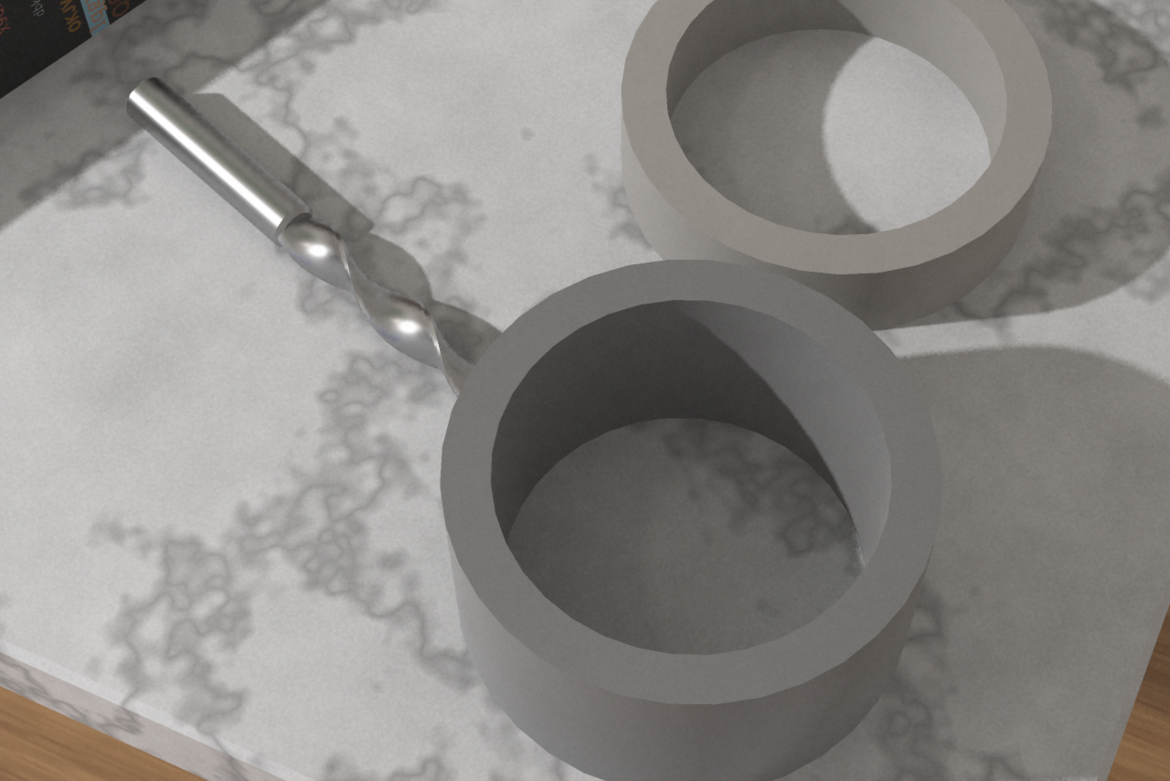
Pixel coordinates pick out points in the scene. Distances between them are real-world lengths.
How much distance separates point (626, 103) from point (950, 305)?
8.5 cm

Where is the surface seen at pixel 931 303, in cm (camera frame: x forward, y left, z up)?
(48.4, -7.7, 1.9)

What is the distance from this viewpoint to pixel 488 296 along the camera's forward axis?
1.614 feet

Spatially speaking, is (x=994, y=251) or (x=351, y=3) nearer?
(x=994, y=251)

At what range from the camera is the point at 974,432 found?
47.3 centimetres

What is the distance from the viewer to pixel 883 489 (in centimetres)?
42.6

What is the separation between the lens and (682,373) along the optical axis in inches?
18.07

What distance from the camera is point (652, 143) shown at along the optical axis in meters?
0.483

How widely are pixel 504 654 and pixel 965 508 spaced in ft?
0.366

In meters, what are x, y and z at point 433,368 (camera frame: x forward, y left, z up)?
(0.483, 0.033, 0.005)

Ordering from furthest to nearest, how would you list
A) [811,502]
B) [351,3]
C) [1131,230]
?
1. [351,3]
2. [1131,230]
3. [811,502]

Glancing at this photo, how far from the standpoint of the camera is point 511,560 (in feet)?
1.332

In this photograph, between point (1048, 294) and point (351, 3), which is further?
point (351, 3)

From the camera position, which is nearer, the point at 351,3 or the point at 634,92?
the point at 634,92

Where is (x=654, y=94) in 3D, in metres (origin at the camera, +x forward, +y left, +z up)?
(0.489, -0.016, 0.066)

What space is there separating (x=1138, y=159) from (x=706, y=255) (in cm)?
10.9

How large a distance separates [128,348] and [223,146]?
0.052 metres

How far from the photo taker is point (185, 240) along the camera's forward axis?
1.641ft

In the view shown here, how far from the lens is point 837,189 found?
0.505 metres

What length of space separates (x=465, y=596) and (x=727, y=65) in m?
0.168

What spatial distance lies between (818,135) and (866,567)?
142 mm

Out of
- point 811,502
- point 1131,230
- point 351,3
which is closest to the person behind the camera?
point 811,502

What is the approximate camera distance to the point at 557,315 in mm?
433
